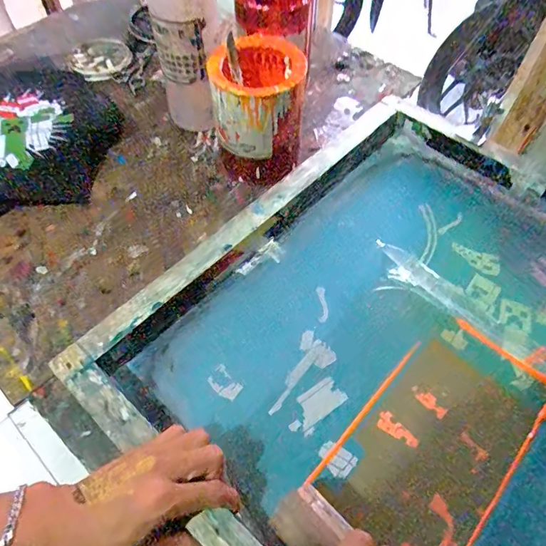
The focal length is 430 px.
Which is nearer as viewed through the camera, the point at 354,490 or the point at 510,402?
the point at 354,490

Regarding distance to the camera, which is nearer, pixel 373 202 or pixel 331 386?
pixel 331 386

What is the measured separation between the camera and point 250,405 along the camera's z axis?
0.416 m

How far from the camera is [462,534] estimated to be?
0.356m

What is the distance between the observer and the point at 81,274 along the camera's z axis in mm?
498

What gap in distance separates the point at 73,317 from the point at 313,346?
0.854ft

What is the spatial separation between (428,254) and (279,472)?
29.2 centimetres

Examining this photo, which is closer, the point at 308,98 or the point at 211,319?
the point at 211,319

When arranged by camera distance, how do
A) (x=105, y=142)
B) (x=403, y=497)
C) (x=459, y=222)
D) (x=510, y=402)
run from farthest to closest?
(x=105, y=142) → (x=459, y=222) → (x=510, y=402) → (x=403, y=497)

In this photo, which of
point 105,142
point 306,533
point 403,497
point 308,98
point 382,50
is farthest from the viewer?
point 382,50

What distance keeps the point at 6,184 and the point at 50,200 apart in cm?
5.3

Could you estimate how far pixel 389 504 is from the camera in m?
0.366

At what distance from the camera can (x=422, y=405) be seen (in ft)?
1.363

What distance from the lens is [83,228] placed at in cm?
53.2

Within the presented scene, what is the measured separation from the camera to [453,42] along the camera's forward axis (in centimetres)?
144.0

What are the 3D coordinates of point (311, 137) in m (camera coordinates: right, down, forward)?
(0.054, -0.193, 0.619)

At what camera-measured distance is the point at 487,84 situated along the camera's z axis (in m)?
1.407

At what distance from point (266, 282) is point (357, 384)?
0.149 metres

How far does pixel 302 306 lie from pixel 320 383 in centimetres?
8.7

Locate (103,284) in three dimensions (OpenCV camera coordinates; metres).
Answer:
(-0.191, 0.012, 0.489)

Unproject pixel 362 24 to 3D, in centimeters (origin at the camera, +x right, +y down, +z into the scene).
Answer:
(34.3, -95.1, 166.2)

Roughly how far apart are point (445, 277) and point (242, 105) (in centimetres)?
29.6

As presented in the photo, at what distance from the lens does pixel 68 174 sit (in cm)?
57.1
